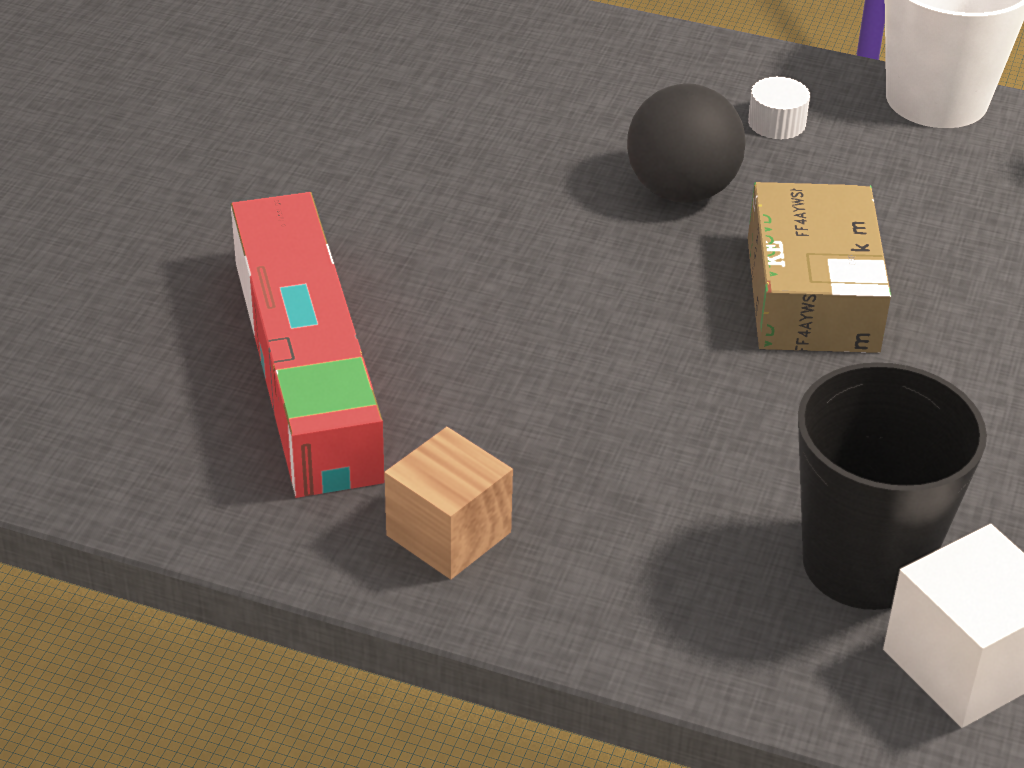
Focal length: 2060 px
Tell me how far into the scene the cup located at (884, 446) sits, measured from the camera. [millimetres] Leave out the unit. 959
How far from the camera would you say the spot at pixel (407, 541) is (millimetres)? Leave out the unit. 964
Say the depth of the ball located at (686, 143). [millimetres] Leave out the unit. 1127
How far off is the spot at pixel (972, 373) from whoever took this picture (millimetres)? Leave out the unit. 1069
